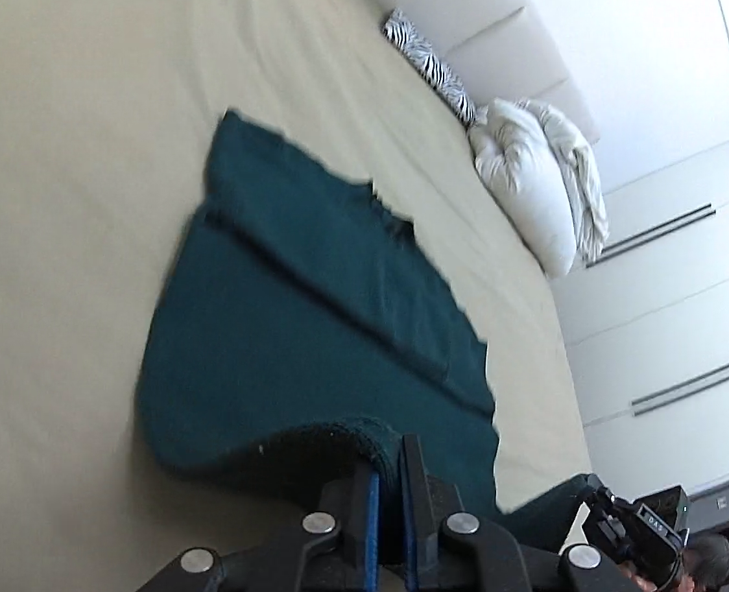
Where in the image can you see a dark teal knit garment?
(312, 308)

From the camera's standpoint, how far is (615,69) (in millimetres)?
1815

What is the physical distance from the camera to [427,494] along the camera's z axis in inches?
3.51

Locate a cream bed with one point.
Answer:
[27, 217]

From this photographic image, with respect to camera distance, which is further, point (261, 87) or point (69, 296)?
point (261, 87)

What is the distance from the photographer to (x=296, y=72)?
1.786 ft

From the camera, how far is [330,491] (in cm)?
9.0

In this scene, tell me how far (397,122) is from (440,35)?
1.375 m

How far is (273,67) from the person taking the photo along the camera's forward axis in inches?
19.45

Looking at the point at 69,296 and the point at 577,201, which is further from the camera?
the point at 577,201

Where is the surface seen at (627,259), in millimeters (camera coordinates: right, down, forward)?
(1740, -292, 2231)

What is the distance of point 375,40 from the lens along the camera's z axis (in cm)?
116.4

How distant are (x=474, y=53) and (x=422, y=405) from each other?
6.810 ft

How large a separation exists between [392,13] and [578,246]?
4.542ft

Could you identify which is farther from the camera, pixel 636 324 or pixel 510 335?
pixel 636 324

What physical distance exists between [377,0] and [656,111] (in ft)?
6.416

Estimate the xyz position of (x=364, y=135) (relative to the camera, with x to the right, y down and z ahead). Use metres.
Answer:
(-0.003, -0.279, 0.648)

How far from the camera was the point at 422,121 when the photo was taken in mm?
1073

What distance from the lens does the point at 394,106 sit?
90.1cm

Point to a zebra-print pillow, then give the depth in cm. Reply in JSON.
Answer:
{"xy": [436, 68], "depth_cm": 156.5}
